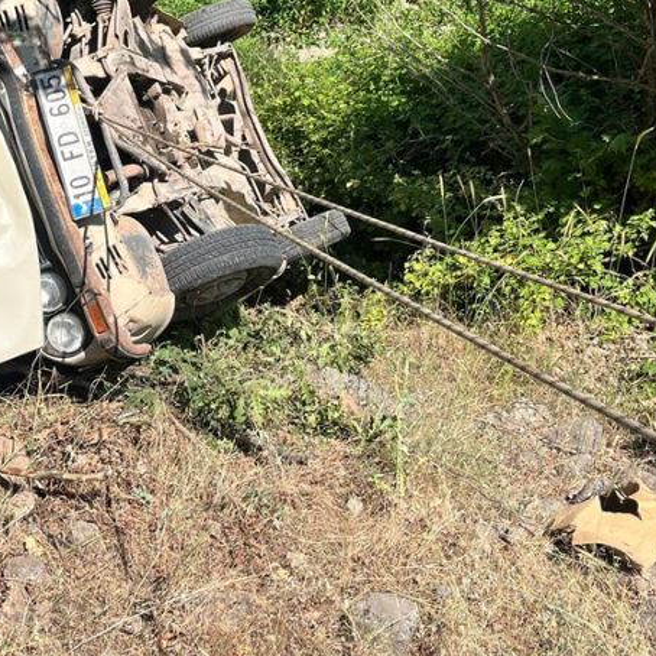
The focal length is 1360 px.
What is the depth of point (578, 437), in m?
5.25
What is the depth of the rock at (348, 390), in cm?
535.2
